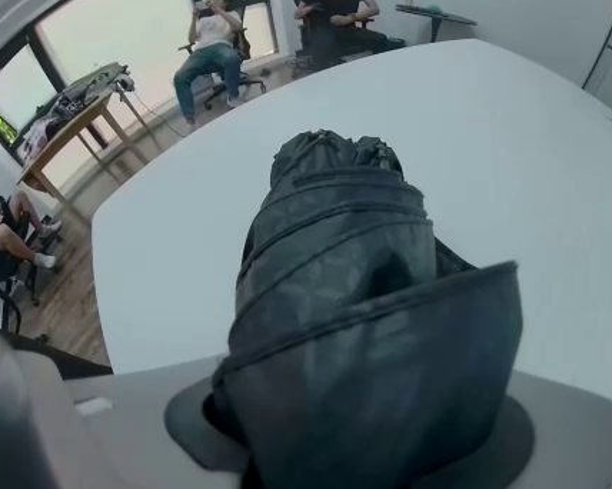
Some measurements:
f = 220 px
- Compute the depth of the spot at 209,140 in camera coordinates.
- ~26.7 cm
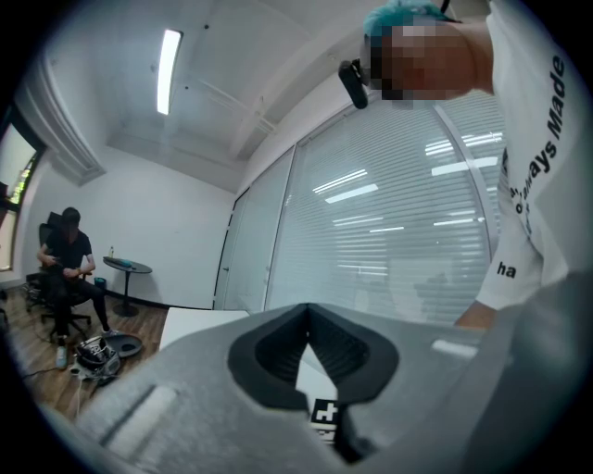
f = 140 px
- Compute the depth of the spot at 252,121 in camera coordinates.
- ~199.3 cm
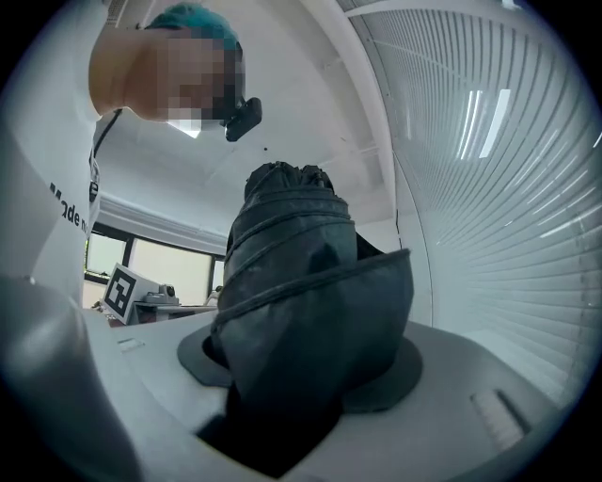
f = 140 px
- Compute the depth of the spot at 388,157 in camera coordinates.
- ~137.9 cm
